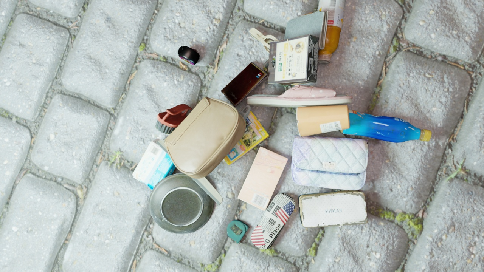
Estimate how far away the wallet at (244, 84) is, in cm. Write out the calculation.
Opposite edges: (227, 99), (260, 68)
Real size ≈ 12.4 cm
Size in the image = sqrt((260 - 227)^2 + (99 - 68)^2) = 45 px
Focal length ≈ 350 px
Distance from the camera = focal length * real size / size in the image = 350 * 12.4 / 45 = 96.4 cm
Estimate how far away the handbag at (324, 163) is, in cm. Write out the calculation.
Opposite edges: (291, 164), (367, 164)
Real size ≈ 20.0 cm
Size in the image = 367 - 291 = 76 px
Distance from the camera = focal length * real size / size in the image = 350 * 20.0 / 76 = 92.1 cm
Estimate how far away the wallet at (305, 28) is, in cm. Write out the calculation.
Opposite edges: (285, 30), (326, 30)
Real size ≈ 10.9 cm
Size in the image = 326 - 285 = 41 px
Distance from the camera = focal length * real size / size in the image = 350 * 10.9 / 41 = 93.0 cm
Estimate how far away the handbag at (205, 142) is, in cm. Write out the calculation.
Opposite edges: (233, 106), (176, 168)
Real size ≈ 21.1 cm
Size in the image = sqrt((233 - 176)^2 + (168 - 106)^2) = 84 px
Distance from the camera = focal length * real size / size in the image = 350 * 21.1 / 84 = 87.9 cm
